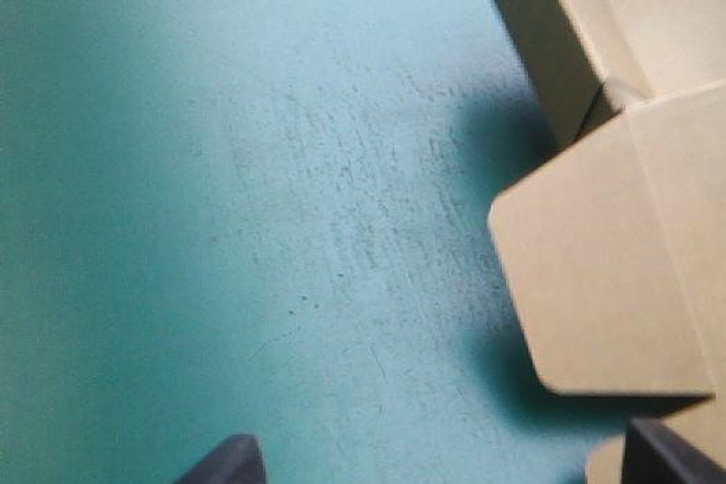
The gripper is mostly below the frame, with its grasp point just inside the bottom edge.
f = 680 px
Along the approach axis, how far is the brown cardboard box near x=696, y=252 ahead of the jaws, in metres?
About 0.199 m
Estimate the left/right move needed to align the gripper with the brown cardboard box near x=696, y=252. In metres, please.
0.119 m to the right
